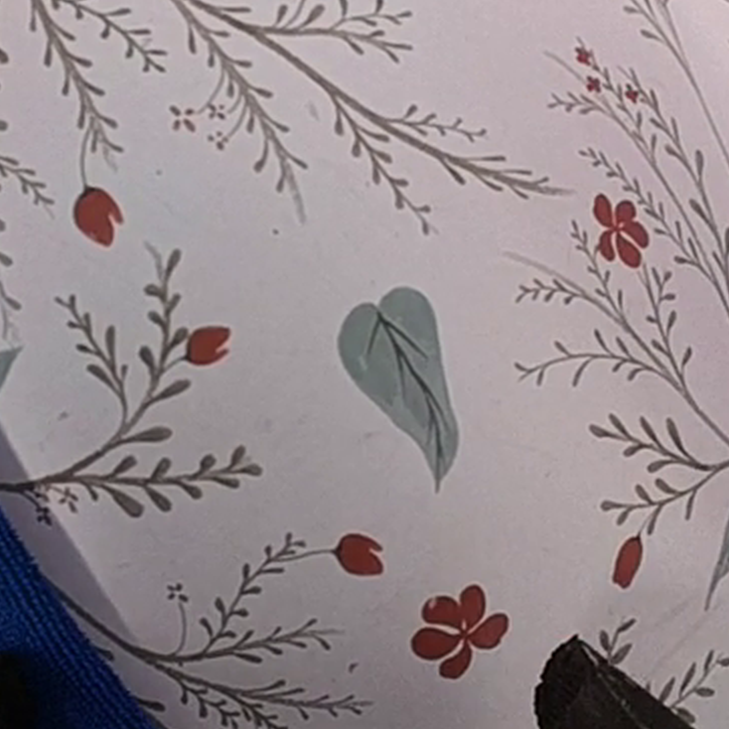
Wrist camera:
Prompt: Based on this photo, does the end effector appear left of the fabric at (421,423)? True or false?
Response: True.

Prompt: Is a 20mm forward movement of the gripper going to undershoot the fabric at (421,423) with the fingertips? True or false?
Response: True.

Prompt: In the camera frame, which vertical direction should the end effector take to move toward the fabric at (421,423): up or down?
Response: Up.

